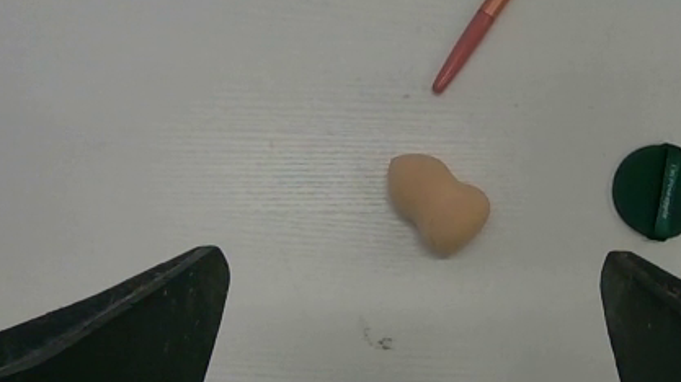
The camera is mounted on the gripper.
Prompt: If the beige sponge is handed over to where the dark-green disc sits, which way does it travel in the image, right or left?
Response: right

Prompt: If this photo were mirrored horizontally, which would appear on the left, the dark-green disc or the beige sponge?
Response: the dark-green disc

